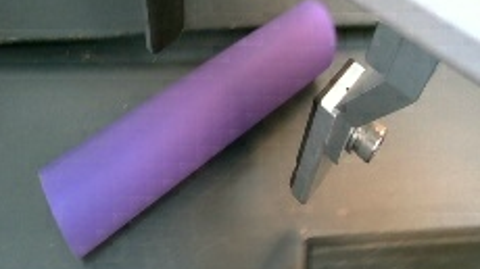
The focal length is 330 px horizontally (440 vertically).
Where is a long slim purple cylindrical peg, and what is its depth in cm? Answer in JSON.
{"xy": [97, 188], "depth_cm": 12.6}
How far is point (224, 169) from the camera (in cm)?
16.5
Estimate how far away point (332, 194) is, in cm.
15.8
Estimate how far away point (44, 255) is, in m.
0.14
